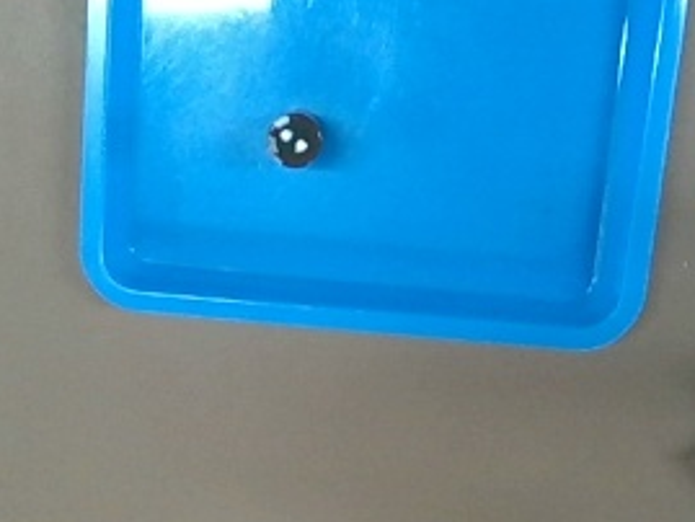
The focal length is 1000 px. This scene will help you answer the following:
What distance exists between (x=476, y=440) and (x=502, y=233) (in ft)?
0.441

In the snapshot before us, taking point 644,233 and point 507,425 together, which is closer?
point 644,233

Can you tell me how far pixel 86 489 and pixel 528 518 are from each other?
0.288 m

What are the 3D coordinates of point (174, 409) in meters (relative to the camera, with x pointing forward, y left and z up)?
(0.637, 0.110, -0.095)

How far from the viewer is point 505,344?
2.058 feet

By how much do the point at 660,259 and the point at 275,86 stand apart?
0.843 ft

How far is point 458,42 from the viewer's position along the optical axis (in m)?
0.592

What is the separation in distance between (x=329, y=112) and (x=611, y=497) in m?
0.305

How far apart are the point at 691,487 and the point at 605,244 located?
0.569 ft

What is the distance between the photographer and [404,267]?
616 millimetres

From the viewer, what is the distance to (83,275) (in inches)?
24.47

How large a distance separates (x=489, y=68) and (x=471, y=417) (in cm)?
21.7

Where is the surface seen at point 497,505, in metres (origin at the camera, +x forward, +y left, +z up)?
(0.647, -0.097, -0.158)

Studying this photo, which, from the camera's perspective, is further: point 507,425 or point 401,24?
point 507,425

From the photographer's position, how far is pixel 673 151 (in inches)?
23.75

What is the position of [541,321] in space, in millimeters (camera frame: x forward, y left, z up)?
(596, -115, -36)

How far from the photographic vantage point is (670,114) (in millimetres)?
571

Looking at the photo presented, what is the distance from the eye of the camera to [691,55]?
23.33 inches

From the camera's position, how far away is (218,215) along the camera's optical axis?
2.009ft

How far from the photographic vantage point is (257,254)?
2.022ft
